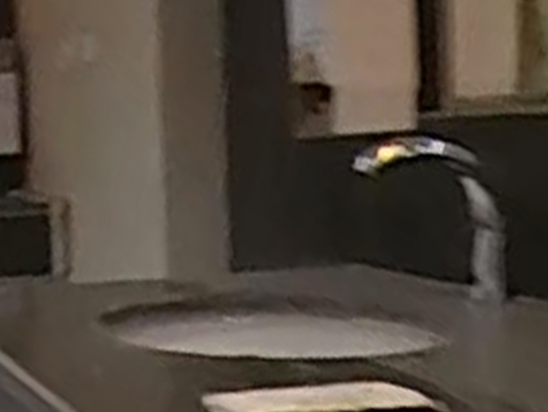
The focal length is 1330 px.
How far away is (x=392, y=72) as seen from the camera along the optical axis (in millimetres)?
1634

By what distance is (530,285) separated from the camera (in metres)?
1.551

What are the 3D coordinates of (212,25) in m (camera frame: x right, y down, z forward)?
(-0.133, -0.389, 2.871)

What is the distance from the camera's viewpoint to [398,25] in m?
1.624

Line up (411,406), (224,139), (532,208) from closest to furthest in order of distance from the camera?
(411,406), (532,208), (224,139)

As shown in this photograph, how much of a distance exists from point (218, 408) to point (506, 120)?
2.459 feet

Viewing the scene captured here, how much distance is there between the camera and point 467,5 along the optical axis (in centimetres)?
160.0

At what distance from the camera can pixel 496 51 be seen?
165.2 cm

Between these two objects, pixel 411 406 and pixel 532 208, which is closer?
pixel 411 406

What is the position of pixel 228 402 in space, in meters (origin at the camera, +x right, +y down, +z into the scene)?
(-0.029, 0.125, 0.842)

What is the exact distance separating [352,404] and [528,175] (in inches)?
29.04

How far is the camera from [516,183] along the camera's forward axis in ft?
5.000

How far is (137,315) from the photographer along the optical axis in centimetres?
142.3

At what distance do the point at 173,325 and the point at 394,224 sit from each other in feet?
1.223

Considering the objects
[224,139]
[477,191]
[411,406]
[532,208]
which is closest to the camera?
[411,406]

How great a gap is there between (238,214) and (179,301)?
4.662ft

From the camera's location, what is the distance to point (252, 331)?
1.488m

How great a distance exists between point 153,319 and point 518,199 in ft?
1.424

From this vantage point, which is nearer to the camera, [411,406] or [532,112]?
[411,406]

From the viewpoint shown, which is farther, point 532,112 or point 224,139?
point 224,139

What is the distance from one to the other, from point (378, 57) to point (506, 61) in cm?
16.2

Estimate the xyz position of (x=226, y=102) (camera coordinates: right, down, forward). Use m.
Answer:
(-0.106, -0.229, 2.959)

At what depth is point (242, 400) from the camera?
84.6cm
